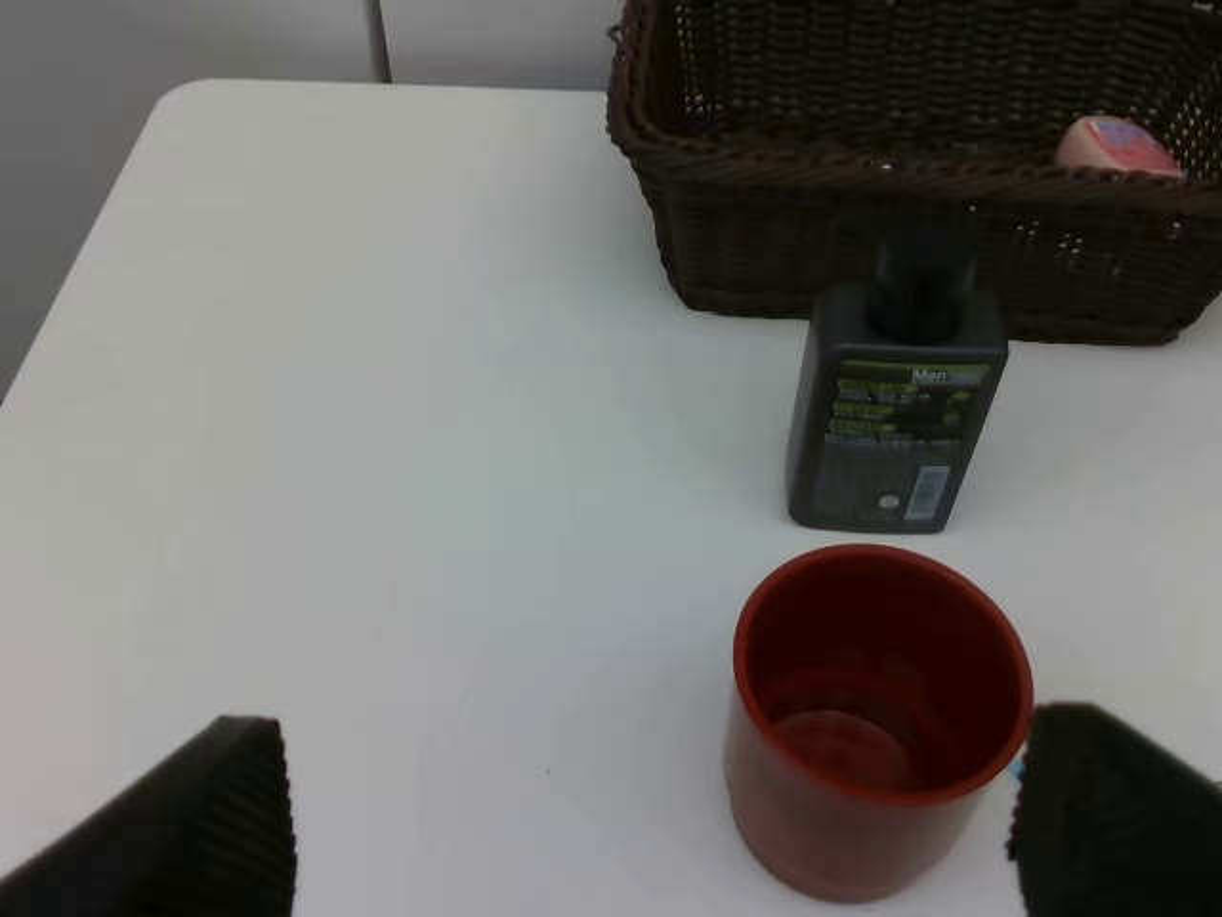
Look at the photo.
Tell me the distance between the camera and the red cup seen at x=881, y=705. [metres] Digits only.
Answer:
0.41
Determine the physical width of the bottle seen at x=905, y=348. [metres] Digits only.
Answer:
0.07
Give me the depth of the dark brown basket seen at x=774, y=123. [metres] Digits only.
Answer:
0.64
Depth to the bottle seen at x=905, y=348, please. [metres] Digits only.
Answer:
0.40
